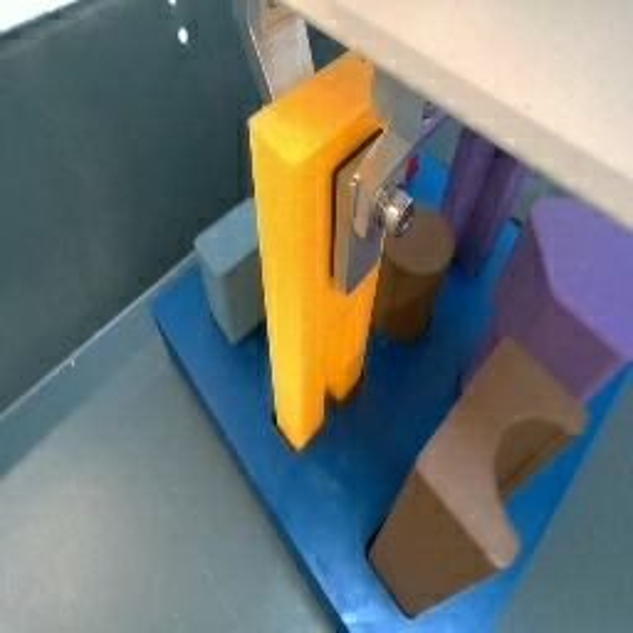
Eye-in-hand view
Query: At what distance from the camera does the point at <100, 33> appear?
A. 51 cm
B. 108 cm
C. 24 cm
Result: C.
Query: The point at <107, 300> or the point at <411, 589>, farther from camera?
A. the point at <107, 300>
B. the point at <411, 589>
Result: A.
Query: At what distance from the camera does the point at <337, 500> appear?
A. 14 cm
B. 29 cm
C. 20 cm
D. 9 cm
Result: C.
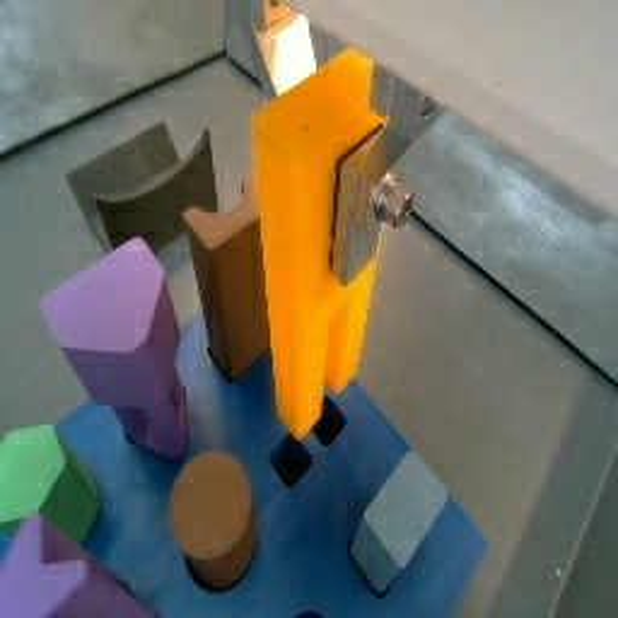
Query: At what distance from the camera does the point at <339, 372> appear?
A. 31 cm
B. 44 cm
C. 22 cm
D. 63 cm
Result: C.
Query: The point at <76, 196> or the point at <194, 133>, farther from camera?
A. the point at <194, 133>
B. the point at <76, 196>
Result: A.
Query: At what distance from the camera does the point at <500, 228> appear?
A. 39 cm
B. 59 cm
Result: A.
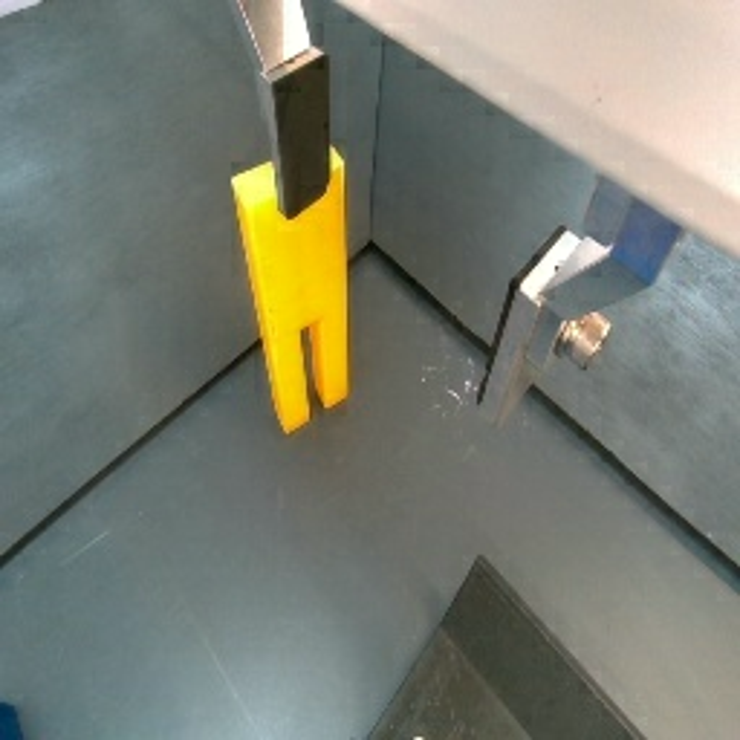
Query: At what distance from the camera does the point at <518, 255> appear?
A. 34 cm
B. 16 cm
Result: A.
Query: The point at <588, 686> or the point at <108, 556>, farther from camera?
A. the point at <108, 556>
B. the point at <588, 686>
Result: A.
Query: At what distance from the camera does the point at <683, 588> appear?
A. 28 cm
B. 17 cm
Result: A.
